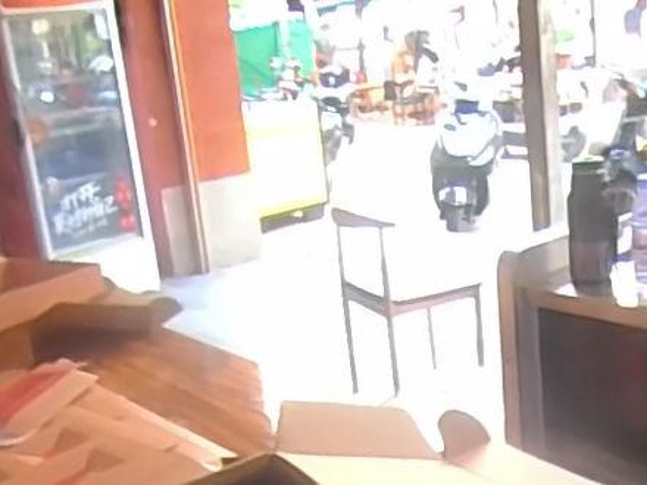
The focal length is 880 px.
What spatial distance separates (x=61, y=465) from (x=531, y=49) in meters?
2.125

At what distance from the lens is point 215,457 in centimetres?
116.7

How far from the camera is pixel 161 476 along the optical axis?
1132mm

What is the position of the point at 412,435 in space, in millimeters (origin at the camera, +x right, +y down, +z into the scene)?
(118, 256, 1169)

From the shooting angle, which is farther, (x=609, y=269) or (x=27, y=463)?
(x=609, y=269)

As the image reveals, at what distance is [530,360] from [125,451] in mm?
783

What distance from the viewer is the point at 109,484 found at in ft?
3.721

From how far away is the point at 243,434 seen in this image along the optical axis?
1.362 meters

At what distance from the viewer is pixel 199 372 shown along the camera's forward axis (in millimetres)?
1574

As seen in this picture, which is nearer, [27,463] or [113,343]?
[27,463]

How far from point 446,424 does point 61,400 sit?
641mm

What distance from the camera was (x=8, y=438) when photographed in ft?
4.404

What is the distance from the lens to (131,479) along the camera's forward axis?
3.713ft

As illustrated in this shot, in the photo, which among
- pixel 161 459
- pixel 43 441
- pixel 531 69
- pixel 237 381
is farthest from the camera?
pixel 531 69

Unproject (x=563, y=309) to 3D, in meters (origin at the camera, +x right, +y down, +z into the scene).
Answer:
(0.431, 0.120, 1.581)

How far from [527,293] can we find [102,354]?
0.849 metres

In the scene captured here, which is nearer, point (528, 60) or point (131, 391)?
point (131, 391)

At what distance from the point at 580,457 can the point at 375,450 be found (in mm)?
1163

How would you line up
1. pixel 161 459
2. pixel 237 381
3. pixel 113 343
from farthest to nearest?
pixel 113 343
pixel 237 381
pixel 161 459

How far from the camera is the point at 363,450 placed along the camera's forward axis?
1.143 meters

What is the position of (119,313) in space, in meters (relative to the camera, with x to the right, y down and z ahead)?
(-0.418, 0.147, 1.825)

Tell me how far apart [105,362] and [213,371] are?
0.320m

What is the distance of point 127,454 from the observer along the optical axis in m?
1.197
